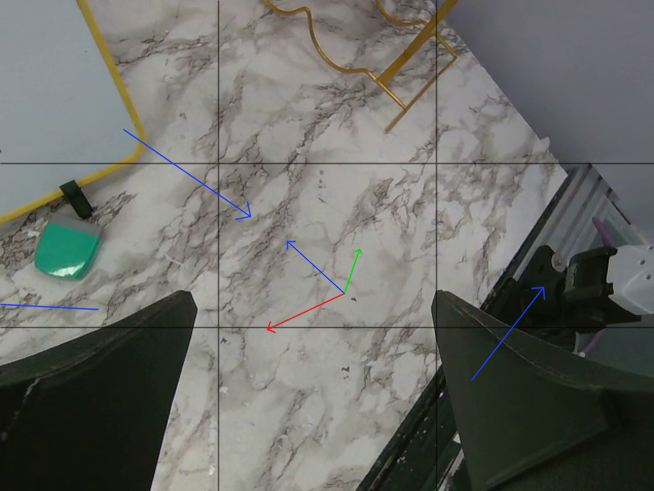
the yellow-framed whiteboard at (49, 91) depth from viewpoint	12.1 in.
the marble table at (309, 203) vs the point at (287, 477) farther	The marble table at (309, 203).
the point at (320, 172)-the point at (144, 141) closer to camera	The point at (144, 141).
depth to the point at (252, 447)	15.3 in.
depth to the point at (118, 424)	3.8 in.
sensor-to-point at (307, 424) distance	16.3 in.
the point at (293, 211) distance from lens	18.3 in.
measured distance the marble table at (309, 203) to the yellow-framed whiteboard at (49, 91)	10.3 in.
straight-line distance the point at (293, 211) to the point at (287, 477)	10.9 in.
